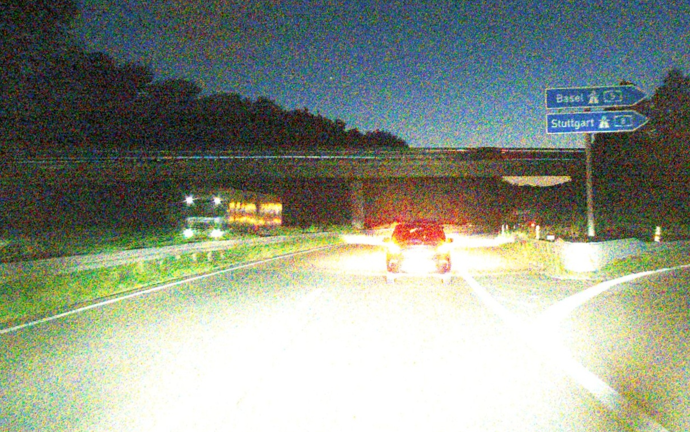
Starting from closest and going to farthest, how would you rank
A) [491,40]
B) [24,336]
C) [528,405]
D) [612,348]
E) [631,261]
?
[528,405]
[612,348]
[24,336]
[631,261]
[491,40]

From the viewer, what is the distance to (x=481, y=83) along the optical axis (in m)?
33.6

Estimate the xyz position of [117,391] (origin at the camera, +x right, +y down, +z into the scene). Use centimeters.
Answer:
(-197, 146, 809)

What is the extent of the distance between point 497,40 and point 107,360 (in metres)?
25.9

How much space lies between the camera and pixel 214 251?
33.1 m

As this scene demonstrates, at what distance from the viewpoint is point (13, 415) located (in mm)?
7219

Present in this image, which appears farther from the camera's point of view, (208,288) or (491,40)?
(491,40)

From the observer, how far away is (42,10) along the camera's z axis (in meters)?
52.7

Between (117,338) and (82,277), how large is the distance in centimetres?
732

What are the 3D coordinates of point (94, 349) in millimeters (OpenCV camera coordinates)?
(-2836, 1453, 10585)

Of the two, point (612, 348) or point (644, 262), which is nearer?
point (612, 348)

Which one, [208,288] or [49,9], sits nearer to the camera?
[208,288]

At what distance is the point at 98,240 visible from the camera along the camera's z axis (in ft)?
64.5

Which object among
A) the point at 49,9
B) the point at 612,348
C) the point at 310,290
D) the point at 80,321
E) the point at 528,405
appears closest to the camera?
the point at 528,405

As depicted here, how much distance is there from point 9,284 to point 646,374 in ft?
33.5

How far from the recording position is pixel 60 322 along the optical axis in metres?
13.5

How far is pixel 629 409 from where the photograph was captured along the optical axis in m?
7.51

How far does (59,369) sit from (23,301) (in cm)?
594

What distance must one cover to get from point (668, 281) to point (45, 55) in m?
38.7

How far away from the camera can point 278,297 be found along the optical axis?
59.1 ft

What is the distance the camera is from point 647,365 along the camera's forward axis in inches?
384

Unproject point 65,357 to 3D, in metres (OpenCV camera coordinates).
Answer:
(-3.01, 1.46, 10.08)

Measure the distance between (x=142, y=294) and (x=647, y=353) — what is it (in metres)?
10.8
